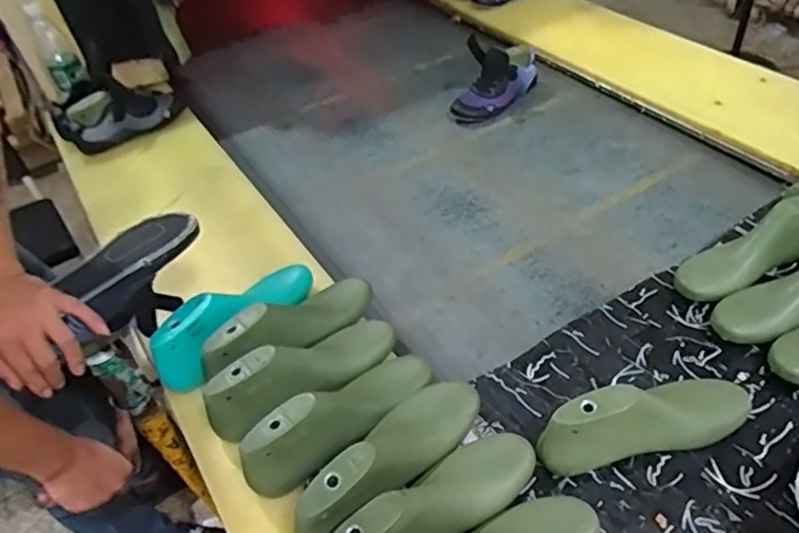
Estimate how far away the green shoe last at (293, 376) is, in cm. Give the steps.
Edges: (209, 423), (390, 325)
Physical size ≈ 24.4 cm
Size in the image = √((390 - 209)² + (423 - 325)²) = 206 px
Focal length ≈ 600 px
Depth = focal length × physical size / size in the image = 600 × 24.4 / 206 = 71.1 cm
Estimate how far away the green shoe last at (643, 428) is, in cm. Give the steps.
Edges: (537, 443), (749, 396)
Physical size ≈ 23.2 cm
Size in the image = √((749 - 537)² + (443 - 396)²) = 217 px
Depth = focal length × physical size / size in the image = 600 × 23.2 / 217 = 64.1 cm
